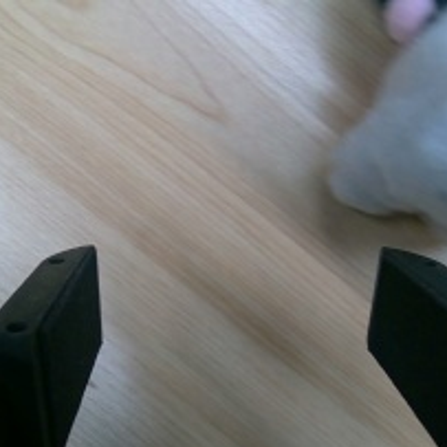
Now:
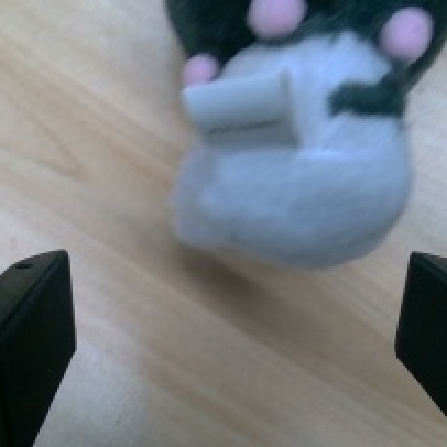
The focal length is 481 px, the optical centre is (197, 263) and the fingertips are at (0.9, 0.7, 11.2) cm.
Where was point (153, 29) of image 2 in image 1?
out of view
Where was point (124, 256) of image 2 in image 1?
[260, 213]
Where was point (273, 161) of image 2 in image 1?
out of view
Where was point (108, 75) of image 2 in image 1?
[267, 13]
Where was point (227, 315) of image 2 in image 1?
[362, 291]
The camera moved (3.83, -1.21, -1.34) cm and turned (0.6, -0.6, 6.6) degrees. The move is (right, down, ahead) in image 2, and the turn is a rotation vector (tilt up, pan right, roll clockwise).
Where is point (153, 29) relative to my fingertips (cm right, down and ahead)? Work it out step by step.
Match in image 1: out of view, so can't triangulate
Depth ≈ 14.2 cm
Right of the camera = (x - centre x) × depth / focal length = (153 - 197) × 14.2 / 481 = -1.3 cm
Down from the camera = (y - centre y) × depth / focal length = (29 - 263) × 14.2 / 481 = -6.9 cm
Offset = (right, down, depth) - fingertips = (-1.3, -6.9, 14.2) - (0.9, 0.7, 11.2) = (-2.2, -7.6, 3.0) cm
Between the fingers? no
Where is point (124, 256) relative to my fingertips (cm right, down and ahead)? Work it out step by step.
Match in image 1: (260, 213)
Lens distortion: small
Corrected for the turn = (260, 213) rotated by (-0.6, 0.6, -6.6) degrees = (259, 211)
Shift in x = 259 - 124 = 135 px
Pixels from centre = 259 - 197 = 62 px
Depth = (focal length × move right - pixels from centre × move ahead) / shift = (481 × 3.83 - 62 × (-1.34)) / 135 = (1842.23 - (-83.08)) / 135 = 1925.31 / 135 = 14.3 cm
Right of the camera = (x - centre x) × depth / focal length = (124 - 197) × 14.3 / 481 = -2.2 cm
Down from the camera = (y - centre y) × depth / focal length = (256 - 263) × 14.3 / 481 = -0.2 cm
Offset = (right, down, depth) - fingertips = (-2.2, -0.2, 14.3) - (0.9, 0.7, 11.2) = (-3.1, -0.9, 3.1) cm
Between the fingers? no
